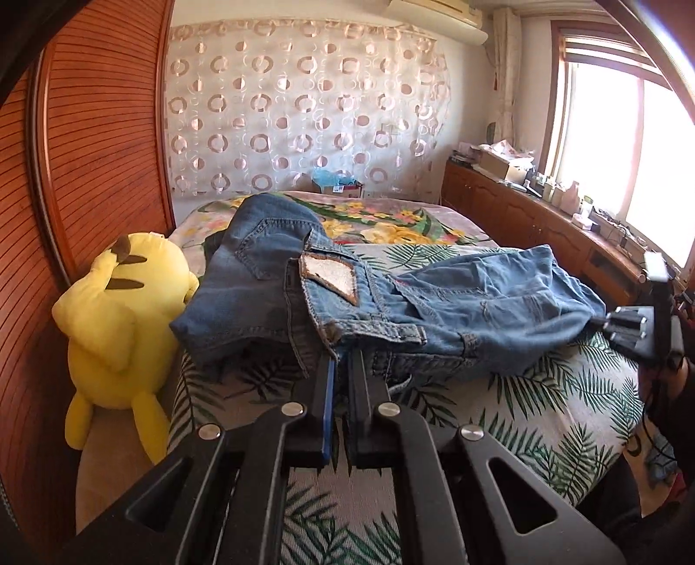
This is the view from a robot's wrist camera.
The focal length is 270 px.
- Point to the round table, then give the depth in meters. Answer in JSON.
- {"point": null, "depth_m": null}
- Find the bed and give the pixel. Answer in JSON.
- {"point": [542, 404]}
